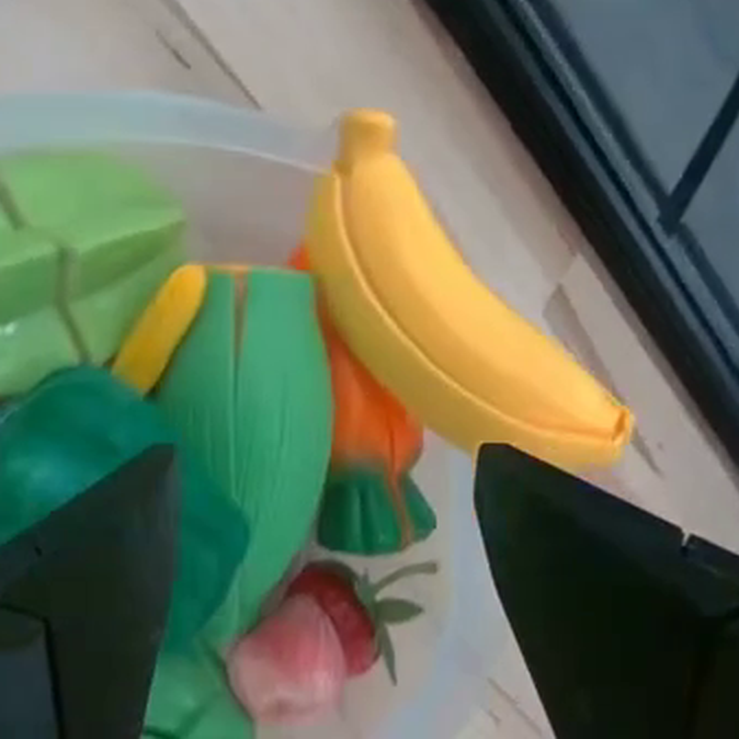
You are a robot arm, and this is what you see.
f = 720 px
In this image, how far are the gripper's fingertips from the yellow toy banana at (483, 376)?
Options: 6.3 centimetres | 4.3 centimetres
6.3 centimetres
